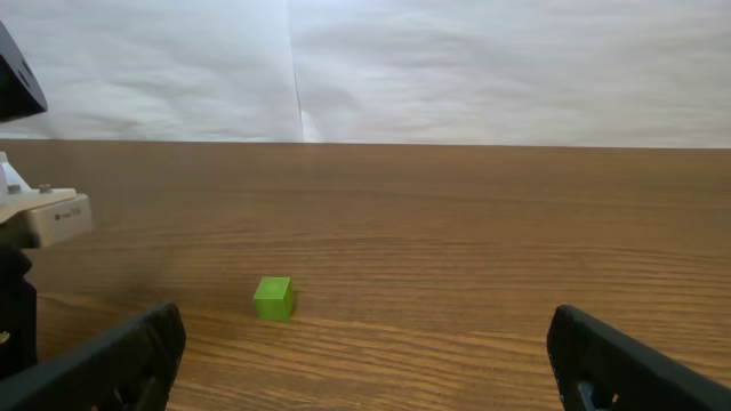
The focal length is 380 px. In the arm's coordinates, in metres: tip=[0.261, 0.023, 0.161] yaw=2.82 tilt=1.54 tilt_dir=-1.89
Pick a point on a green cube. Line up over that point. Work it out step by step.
Green cube: pixel (272, 297)
Going straight down, the gripper lands: below the picture
Gap right in the picture ≈ -0.090 m
Gap up in the picture ≈ 0.167 m
Picture right, in the arm's axes = (cos(yaw), sin(yaw)) = (cos(2.82), sin(2.82)) = (-0.949, 0.316)
Picture up, in the arm's axes = (-sin(yaw), cos(yaw)) = (-0.316, -0.949)
Move = gap right × picture right + gap up × picture up = -0.090 × (-0.949, 0.316) + 0.167 × (-0.316, -0.949) = (0.033, -0.187) m
New position = tip + move = (0.261, 0.023) + (0.033, -0.187) = (0.294, -0.164) m
Distance to move = √(0.033² + (-0.187)²) = 0.190 m
Lined up before the move (within 0.02 m)? 0.190 ≥ 0.02, so no
